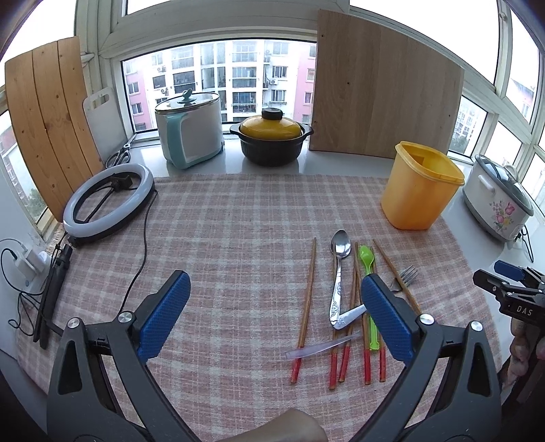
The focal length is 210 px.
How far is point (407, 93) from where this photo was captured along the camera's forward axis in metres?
0.448

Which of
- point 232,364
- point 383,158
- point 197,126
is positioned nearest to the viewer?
point 232,364

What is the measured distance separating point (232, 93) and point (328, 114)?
0.993 ft

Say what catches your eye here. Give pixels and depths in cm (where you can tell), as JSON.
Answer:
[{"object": "yellow-lidded black pot", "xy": [271, 136], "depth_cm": 43.4}, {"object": "green plastic spoon", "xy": [368, 265], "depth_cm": 29.6}, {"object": "ring light", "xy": [109, 201]}, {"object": "clear plastic utensil", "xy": [320, 349]}, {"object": "metal spoon", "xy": [339, 272], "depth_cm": 28.1}, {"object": "checked cloth", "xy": [238, 218], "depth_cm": 36.4}]

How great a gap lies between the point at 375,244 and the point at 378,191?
16.7 cm

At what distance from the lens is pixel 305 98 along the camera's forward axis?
0.590 meters

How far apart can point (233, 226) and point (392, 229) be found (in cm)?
29.8

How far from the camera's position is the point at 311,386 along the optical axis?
0.584ft

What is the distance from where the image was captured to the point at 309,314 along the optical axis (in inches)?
9.72

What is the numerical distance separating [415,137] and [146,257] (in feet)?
2.554

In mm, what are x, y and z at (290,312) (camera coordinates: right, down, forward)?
(22, 125, 249)

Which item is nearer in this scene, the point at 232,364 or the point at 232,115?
the point at 232,364

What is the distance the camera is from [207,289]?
26.5cm

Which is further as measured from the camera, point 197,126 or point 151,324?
point 197,126

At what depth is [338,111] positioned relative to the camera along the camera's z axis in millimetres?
498

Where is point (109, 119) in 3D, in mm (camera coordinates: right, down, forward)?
(-520, -304, 460)

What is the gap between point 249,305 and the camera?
253 mm

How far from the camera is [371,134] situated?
538 millimetres
